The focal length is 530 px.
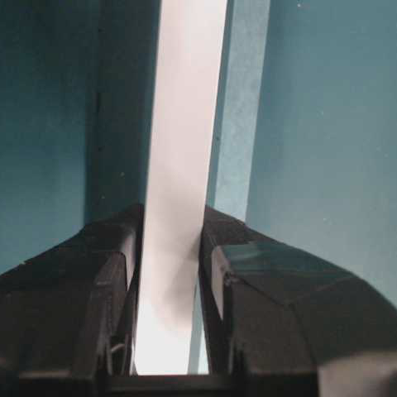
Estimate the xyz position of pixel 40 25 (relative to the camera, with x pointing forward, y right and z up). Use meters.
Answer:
(0.150, -0.046, 0.050)

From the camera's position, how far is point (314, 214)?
6.86 inches

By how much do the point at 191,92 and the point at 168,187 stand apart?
22 millimetres

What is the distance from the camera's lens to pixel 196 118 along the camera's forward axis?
0.118 m

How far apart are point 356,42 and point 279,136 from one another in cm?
3.5

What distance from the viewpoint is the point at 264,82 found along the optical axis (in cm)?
15.9

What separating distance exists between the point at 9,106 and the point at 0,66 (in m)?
0.012

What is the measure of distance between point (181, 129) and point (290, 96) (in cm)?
5.6

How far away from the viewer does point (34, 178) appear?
16.4 centimetres

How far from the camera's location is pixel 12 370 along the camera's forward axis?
0.182ft

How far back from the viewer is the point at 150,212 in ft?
0.400

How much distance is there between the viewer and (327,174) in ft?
0.559

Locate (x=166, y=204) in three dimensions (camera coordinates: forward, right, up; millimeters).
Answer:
(122, -7, -1)

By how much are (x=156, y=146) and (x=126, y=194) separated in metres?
0.043

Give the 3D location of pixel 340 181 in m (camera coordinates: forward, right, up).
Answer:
(0.171, 0.045, 0.005)

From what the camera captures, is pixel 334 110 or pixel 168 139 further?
pixel 334 110

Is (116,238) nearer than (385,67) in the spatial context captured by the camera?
Yes

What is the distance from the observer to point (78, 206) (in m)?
0.167

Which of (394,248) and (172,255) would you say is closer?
(172,255)

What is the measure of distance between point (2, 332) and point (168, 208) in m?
0.064

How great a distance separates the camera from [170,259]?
0.412ft
